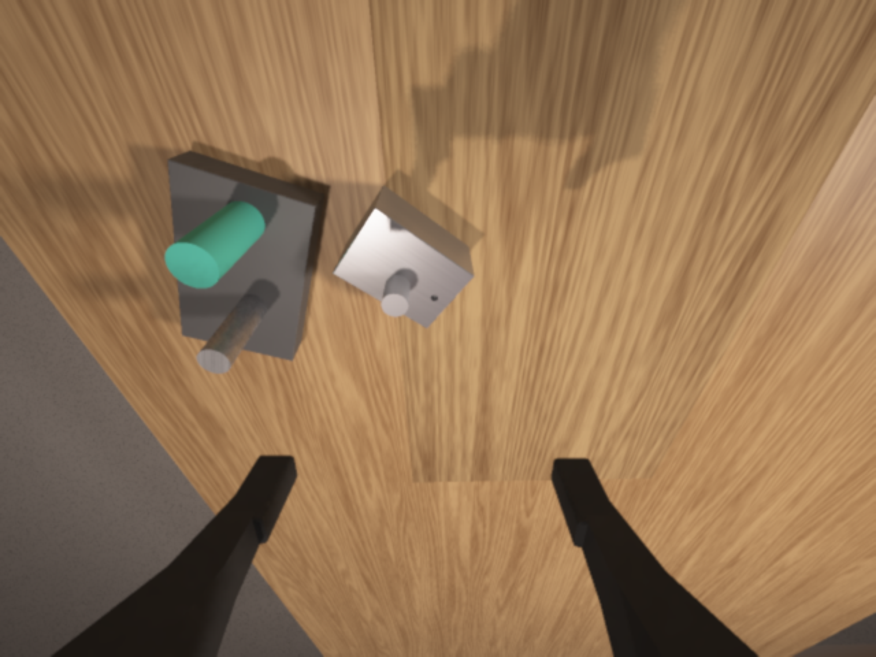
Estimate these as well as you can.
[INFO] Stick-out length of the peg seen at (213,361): 0.056 metres
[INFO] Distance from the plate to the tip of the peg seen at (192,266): 0.056 metres
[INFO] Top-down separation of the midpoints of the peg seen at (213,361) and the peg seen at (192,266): 0.058 metres
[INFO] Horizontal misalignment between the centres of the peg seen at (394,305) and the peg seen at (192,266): 0.092 metres
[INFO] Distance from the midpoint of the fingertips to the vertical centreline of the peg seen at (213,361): 0.120 metres
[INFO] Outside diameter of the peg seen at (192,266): 0.022 metres
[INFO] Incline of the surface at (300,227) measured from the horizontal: 0°
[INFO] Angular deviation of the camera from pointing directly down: 36°
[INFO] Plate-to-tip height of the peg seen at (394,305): 0.021 metres
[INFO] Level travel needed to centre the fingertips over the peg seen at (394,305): 0.020 metres
